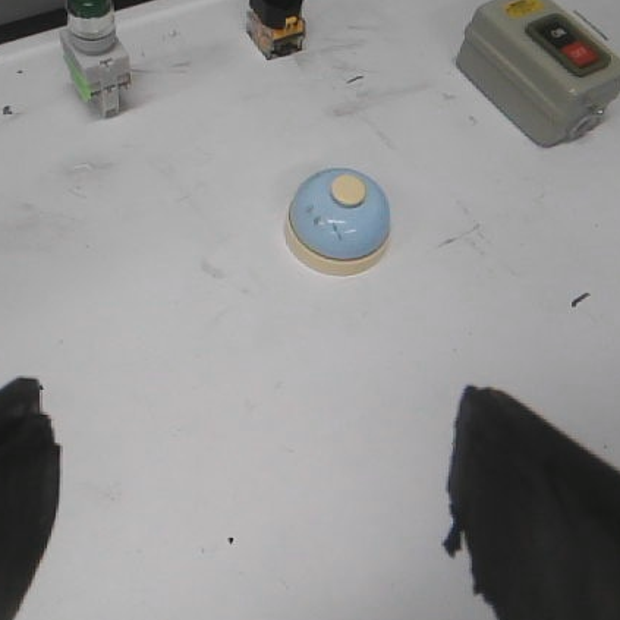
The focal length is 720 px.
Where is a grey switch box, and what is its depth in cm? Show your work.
Position in the image: (537, 63)
Endpoints: (476, 11), (599, 119)
Size in pixels = √((599 − 476)² + (119 − 11)²) = 164 px
True size ≈ 10.9 cm
Distance = focal length × true size ÷ size in pixels = 720 × 10.9 ÷ 164 = 47.9 cm
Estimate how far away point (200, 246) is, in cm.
42.1
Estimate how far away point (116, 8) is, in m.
0.522
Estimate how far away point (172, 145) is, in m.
0.460
